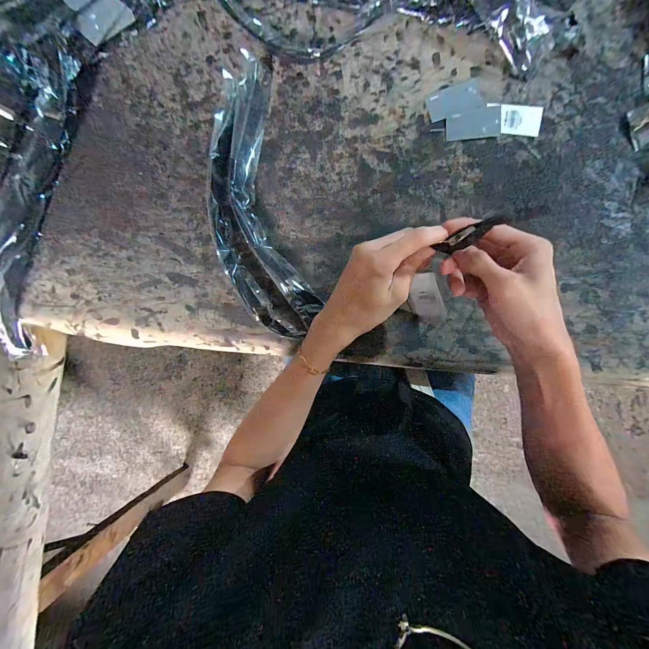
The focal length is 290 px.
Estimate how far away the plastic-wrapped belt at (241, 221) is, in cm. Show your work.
Edges: (224, 70), (287, 337)
Real size ≈ 38.6 cm
Size in the image = sqrt((287 - 224)^2 + (337 - 70)^2) = 274 px
Distance = focal length * real size / size in the image = 290 * 38.6 / 274 = 40.9 cm
